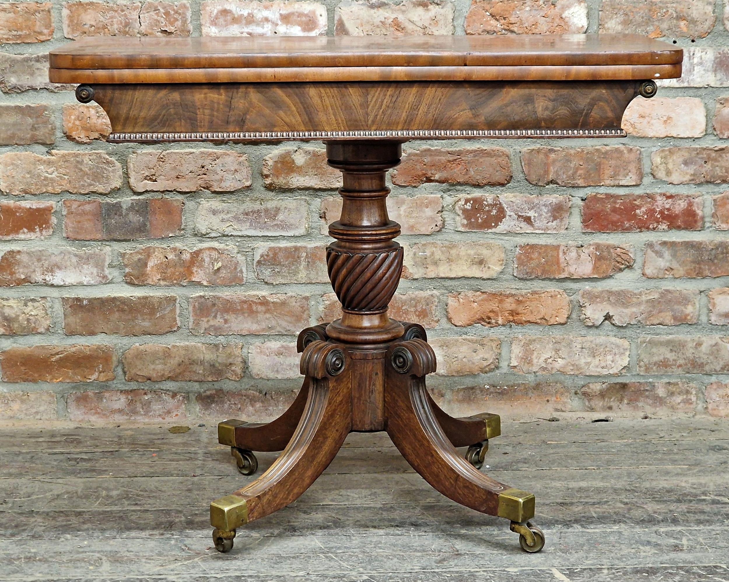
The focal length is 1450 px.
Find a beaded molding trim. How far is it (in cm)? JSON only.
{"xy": [380, 136], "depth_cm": 196.5}
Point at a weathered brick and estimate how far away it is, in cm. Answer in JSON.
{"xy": [509, 308], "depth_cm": 267.1}
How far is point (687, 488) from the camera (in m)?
2.355
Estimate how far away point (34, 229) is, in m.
2.614
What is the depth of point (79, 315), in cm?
264.6
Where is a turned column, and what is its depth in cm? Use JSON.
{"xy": [364, 271], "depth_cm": 222.0}
